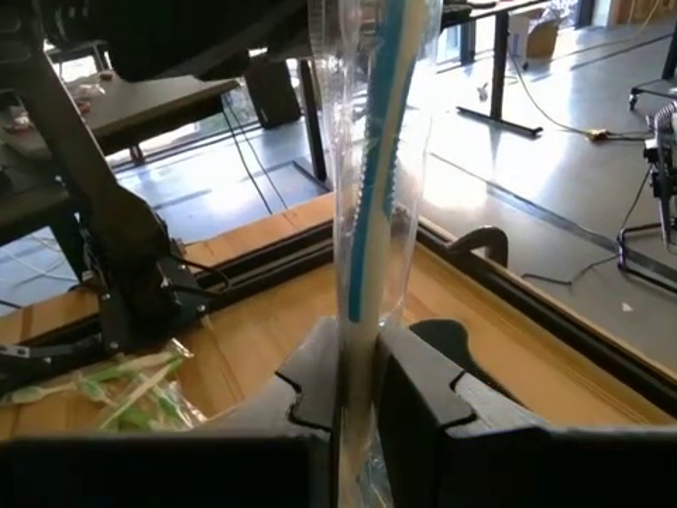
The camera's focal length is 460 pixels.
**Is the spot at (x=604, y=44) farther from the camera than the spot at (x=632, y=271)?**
yes

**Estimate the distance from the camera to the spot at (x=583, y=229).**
The camera sees the spot at (x=583, y=229) at a depth of 2.01 metres.

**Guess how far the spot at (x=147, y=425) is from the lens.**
Looking through the camera, the spot at (x=147, y=425) is about 0.43 metres away.

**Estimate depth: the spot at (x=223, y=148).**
The spot at (x=223, y=148) lies at roughly 3.28 metres from the camera.

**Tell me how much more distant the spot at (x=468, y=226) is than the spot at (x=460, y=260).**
Along the optical axis, the spot at (x=468, y=226) lies beyond the spot at (x=460, y=260) by 1.56 metres.

